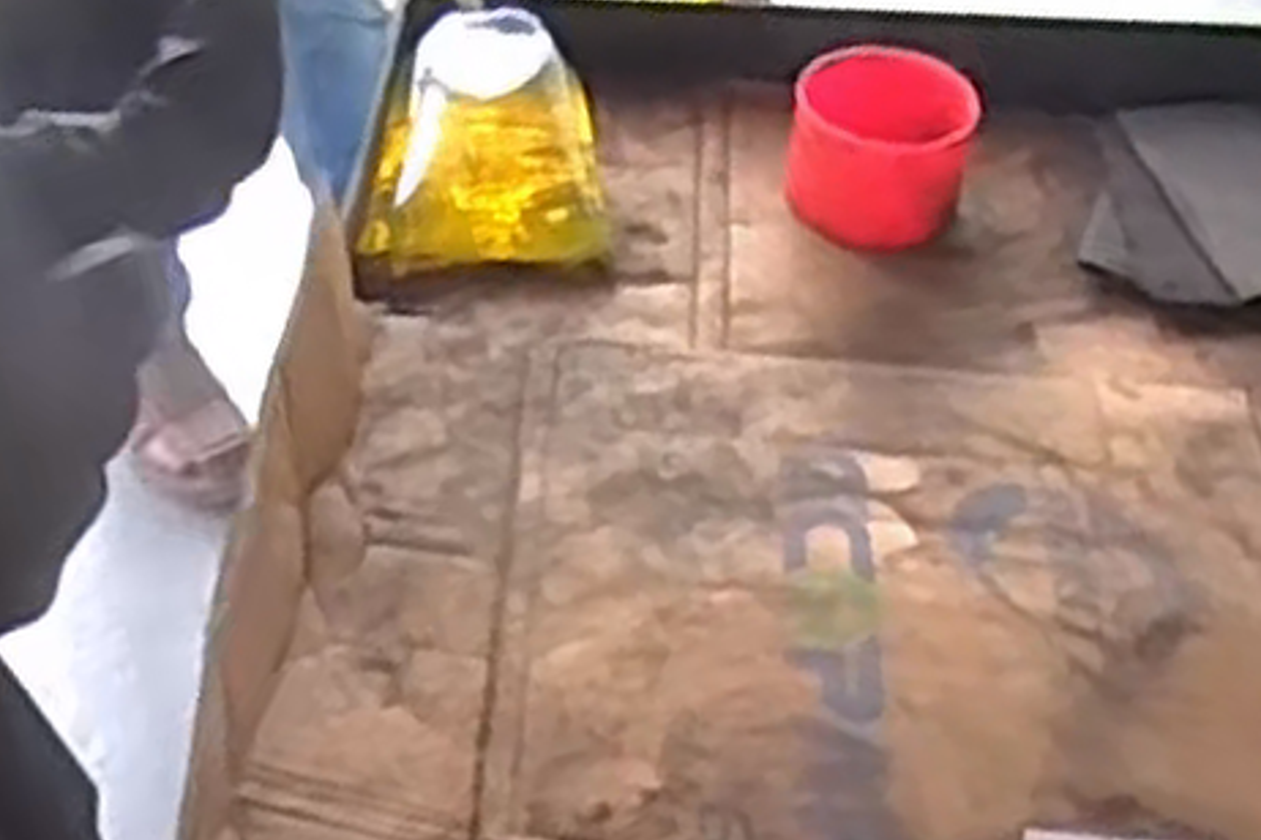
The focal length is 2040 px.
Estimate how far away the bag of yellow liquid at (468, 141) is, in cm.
80.3
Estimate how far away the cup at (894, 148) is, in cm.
77.6
